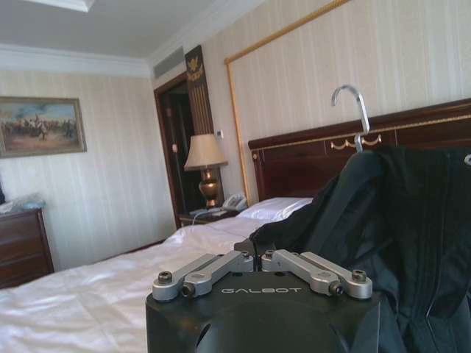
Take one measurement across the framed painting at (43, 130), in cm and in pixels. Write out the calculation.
Physical size ~ 60.9 cm
Endpoints: (43, 98), (43, 154)
Size in pixels = 154 - 98 = 56 px
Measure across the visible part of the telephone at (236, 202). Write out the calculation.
Physical size ~ 20.6 cm
Endpoints: (224, 202), (246, 202)
Size in pixels = 246 - 224 = 22 px
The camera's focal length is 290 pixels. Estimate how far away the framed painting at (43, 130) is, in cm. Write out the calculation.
Depth = focal length * physical size / size in pixels = 290 * 60.9 / 56 = 315.4 cm
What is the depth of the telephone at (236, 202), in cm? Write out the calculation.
Depth = focal length * physical size / size in pixels = 290 * 20.6 / 22 = 271.5 cm
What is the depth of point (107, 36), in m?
3.033
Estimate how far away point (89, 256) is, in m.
3.380
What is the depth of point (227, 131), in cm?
294.9
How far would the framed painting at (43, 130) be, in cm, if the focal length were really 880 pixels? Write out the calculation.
Depth = focal length * physical size / size in pixels = 880 * 60.9 / 56 = 957.0 cm
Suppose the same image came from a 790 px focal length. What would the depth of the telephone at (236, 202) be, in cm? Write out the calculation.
Depth = focal length * physical size / size in pixels = 790 * 20.6 / 22 = 739.7 cm
